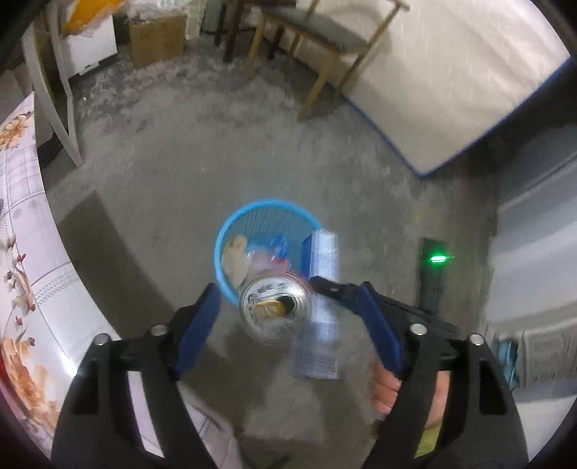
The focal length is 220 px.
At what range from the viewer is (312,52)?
3.255ft

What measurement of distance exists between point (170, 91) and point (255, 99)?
16.02 inches

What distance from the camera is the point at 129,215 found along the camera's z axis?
0.563 metres

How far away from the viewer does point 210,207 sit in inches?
26.02

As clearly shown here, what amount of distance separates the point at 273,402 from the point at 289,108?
1.164 meters

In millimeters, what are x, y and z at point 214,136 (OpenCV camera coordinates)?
(-285, -350, 747)

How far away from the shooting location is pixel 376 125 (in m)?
1.074

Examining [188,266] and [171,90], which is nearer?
[188,266]

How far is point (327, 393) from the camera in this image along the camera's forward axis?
58.6 centimetres

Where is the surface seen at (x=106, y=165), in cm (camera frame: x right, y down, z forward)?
(-66.3, -23.3, 57.0)

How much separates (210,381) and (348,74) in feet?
4.520

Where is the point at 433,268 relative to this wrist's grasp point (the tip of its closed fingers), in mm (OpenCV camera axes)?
(133, 1, 42)

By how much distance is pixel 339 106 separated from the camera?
1059mm

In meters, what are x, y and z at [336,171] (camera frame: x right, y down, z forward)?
(0.192, -0.241, 0.879)

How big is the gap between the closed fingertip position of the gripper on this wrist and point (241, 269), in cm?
32.9

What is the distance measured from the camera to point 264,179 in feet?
2.477

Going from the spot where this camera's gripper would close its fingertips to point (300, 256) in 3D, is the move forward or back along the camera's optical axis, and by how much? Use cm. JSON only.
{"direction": "forward", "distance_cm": 45.8}

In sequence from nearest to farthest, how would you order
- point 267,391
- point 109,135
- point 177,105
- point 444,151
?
point 267,391
point 109,135
point 177,105
point 444,151

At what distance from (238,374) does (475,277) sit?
1.491m

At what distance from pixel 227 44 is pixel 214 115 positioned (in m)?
0.497

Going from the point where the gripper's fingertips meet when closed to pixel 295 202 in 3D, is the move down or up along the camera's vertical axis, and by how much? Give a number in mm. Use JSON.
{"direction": "up", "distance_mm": 130}

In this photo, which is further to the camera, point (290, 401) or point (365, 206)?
point (365, 206)

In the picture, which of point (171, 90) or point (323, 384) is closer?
point (323, 384)

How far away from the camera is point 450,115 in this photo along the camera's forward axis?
0.751 m

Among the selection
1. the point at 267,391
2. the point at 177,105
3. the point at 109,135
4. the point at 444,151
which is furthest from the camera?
the point at 444,151

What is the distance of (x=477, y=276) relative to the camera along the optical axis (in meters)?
1.085

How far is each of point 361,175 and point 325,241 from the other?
56.4 cm
